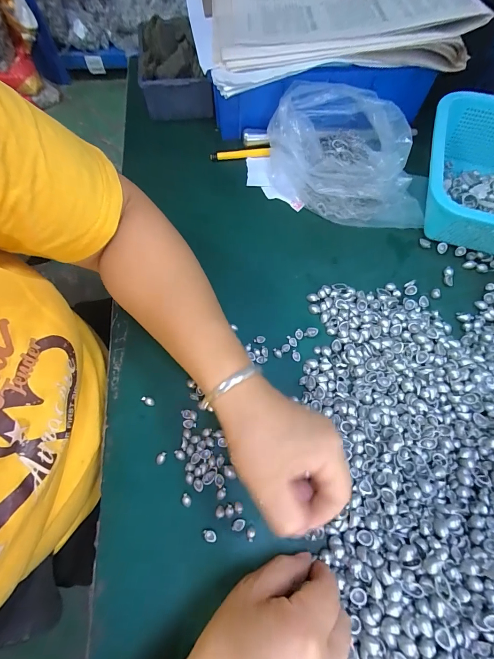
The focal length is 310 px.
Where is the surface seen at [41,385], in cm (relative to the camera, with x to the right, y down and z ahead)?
(-14.7, 4.0, 22.3)

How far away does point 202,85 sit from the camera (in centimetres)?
41.1

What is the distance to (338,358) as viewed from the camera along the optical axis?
0.309 m

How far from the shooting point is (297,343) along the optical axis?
31.8cm

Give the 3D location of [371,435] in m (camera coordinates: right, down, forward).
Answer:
(0.109, 0.094, 0.275)

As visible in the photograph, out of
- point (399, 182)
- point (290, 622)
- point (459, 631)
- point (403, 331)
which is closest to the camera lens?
point (290, 622)

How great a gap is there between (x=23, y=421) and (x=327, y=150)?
0.427 metres

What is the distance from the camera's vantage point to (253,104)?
0.413 meters

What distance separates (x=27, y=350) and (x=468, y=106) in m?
0.507

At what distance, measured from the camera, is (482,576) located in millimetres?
223

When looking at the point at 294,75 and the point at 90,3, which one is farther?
the point at 90,3

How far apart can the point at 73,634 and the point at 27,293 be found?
928 millimetres

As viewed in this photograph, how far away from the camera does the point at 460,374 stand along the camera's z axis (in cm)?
28.1

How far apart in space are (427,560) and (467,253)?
312 mm

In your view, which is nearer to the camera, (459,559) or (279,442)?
(279,442)

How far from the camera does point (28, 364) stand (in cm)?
21.4

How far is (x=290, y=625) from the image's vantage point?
6.84 inches

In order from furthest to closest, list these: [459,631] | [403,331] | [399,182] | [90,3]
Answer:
[90,3], [399,182], [403,331], [459,631]

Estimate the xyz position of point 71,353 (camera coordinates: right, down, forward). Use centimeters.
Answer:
(-13.9, 1.9, 24.8)

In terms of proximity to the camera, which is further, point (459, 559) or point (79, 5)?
point (79, 5)

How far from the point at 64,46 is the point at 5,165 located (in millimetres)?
2529

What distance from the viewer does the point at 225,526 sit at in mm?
253

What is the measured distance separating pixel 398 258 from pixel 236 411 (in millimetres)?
277
